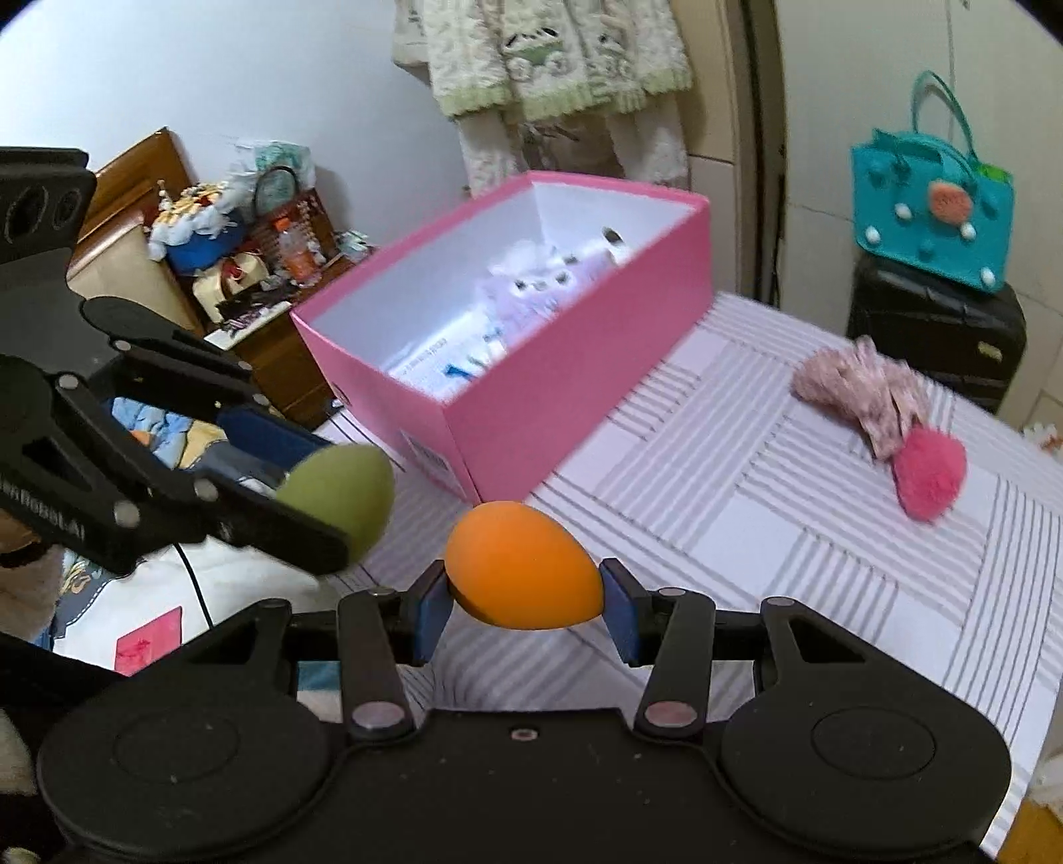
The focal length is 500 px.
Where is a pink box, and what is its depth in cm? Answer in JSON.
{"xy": [492, 442], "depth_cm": 26.8}
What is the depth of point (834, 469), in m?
0.28
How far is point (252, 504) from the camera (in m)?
0.12
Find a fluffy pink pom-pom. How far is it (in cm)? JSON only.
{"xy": [931, 460], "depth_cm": 22.6}
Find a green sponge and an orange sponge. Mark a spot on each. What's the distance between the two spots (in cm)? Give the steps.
Green sponge: at (345, 484), depth ≈ 15.4 cm
Orange sponge: at (518, 571), depth ≈ 13.9 cm
Offset in the image plane ≈ 6.1 cm
Depth offset = 15.4 - 13.9 = 1.5 cm
Total distance = √(offset in the image plane² + depth offset²) = √(6.1² + 1.5²) = 6.3 cm
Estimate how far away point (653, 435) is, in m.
0.33
